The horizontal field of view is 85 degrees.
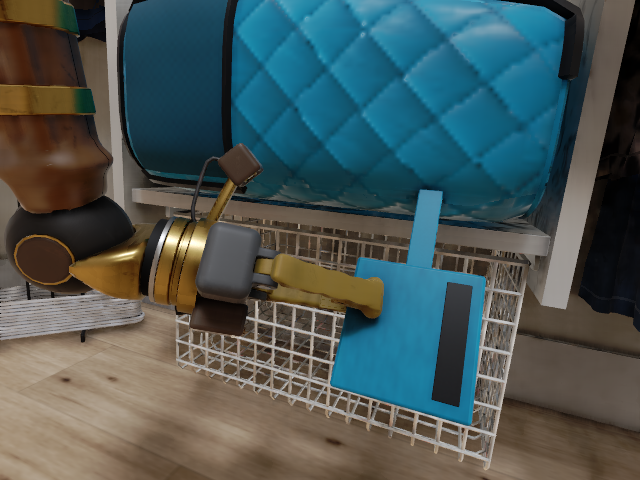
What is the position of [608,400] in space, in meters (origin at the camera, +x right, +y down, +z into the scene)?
(0.509, 0.283, 0.616)

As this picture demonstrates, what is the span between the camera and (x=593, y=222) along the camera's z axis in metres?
0.593

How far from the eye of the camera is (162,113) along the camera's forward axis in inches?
14.71

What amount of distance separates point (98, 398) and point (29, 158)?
0.559m

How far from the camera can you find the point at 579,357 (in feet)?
2.039

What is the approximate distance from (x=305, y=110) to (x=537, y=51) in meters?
0.185

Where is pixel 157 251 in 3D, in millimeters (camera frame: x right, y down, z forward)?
(-103, 7, 222)

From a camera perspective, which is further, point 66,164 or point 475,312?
point 475,312

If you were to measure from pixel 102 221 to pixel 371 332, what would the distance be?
0.202m

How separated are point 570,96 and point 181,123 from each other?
0.378 m

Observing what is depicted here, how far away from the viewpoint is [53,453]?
483 millimetres

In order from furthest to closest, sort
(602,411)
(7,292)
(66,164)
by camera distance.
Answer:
(7,292)
(602,411)
(66,164)

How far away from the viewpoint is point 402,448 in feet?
1.758

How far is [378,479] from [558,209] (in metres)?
0.415

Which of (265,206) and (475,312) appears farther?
(265,206)

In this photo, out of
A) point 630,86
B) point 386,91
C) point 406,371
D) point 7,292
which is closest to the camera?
point 406,371

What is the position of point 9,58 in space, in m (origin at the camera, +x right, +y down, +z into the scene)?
(-0.158, -0.092, 0.178)

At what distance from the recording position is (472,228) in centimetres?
33.7

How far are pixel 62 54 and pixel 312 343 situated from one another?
1.204ft

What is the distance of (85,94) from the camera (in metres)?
0.210

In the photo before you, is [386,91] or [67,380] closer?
[386,91]

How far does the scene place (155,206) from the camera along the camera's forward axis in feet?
1.746

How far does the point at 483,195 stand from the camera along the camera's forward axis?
0.956ft
